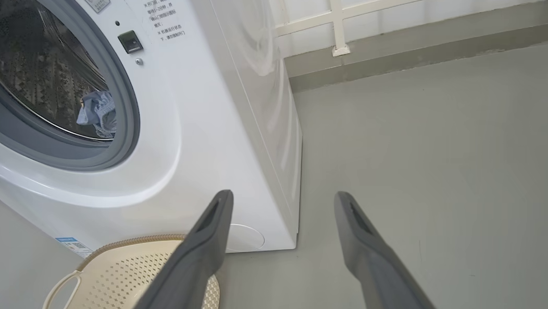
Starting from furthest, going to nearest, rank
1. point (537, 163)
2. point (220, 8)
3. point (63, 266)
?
point (63, 266) → point (537, 163) → point (220, 8)

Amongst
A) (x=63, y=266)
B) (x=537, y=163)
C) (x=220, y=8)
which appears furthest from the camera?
(x=63, y=266)

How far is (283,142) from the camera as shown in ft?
1.659

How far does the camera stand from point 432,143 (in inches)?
23.77

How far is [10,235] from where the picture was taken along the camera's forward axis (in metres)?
0.867

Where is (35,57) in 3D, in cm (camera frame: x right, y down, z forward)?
(-49.5, -20.2, 50.8)

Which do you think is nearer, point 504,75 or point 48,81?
point 48,81

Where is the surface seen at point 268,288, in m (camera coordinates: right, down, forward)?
(-0.009, 0.246, 0.461)

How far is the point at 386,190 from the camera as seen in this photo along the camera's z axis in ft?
1.777

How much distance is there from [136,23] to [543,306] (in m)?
0.616

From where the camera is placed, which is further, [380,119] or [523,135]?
[380,119]

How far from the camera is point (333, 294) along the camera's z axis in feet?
1.372

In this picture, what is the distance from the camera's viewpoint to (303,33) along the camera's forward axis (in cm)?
99.2

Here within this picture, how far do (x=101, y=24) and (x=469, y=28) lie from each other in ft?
3.639

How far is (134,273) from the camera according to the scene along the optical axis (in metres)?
0.534

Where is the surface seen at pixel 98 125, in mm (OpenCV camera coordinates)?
(-310, -51, 443)

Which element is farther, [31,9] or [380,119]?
[380,119]

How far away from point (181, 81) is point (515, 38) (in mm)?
1092

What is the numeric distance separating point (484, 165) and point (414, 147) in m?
0.142

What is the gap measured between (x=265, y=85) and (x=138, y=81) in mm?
200

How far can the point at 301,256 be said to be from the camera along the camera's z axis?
19.15 inches

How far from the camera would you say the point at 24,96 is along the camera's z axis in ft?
1.477

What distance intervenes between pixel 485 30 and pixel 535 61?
0.194 meters
